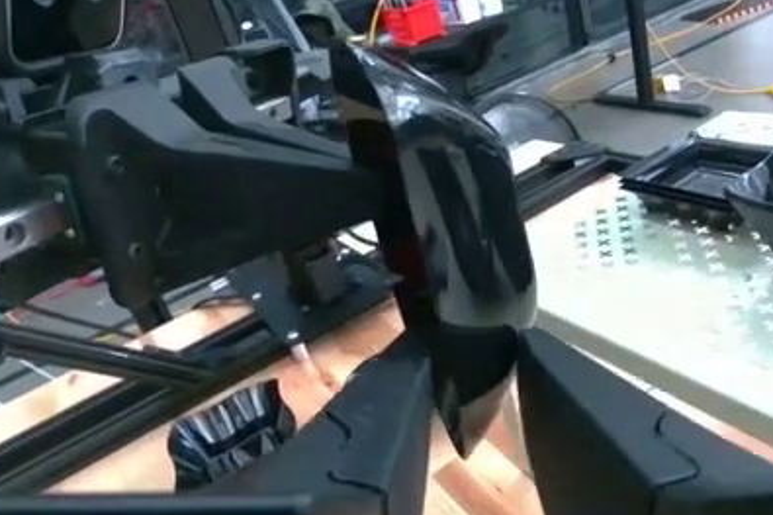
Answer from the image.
**Question:** Across and up/down, how far is the round glossy black mini plate at (439, 224) from where the TCP is pointing?
**Answer:** left: 8 mm, up: 23 mm

**Question:** What's the range from the camera to the round glossy black mini plate at (439, 224)?
**Answer:** 100 mm

